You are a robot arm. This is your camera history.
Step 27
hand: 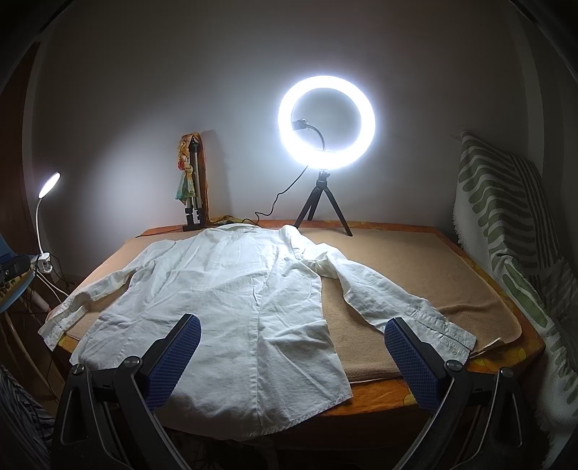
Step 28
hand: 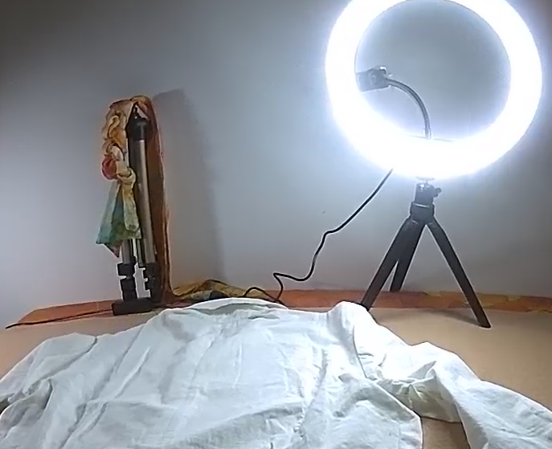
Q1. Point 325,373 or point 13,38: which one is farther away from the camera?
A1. Point 13,38.

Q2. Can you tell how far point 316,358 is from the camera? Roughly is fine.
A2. 53 cm.

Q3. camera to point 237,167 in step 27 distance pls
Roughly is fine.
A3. 69 cm.

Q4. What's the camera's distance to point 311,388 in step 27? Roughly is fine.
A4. 23 cm.

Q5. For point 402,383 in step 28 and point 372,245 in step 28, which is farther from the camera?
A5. Point 372,245 in step 28.

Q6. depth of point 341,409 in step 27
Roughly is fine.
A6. 21 cm.

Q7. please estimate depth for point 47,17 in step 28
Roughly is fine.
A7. 75 cm.

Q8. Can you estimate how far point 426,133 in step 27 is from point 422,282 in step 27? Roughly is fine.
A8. 53 cm.

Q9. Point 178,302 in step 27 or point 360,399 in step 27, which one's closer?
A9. Point 360,399 in step 27.

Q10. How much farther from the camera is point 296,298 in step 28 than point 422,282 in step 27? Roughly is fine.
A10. 32 cm.

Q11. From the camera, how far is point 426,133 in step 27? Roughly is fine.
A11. 59 cm.

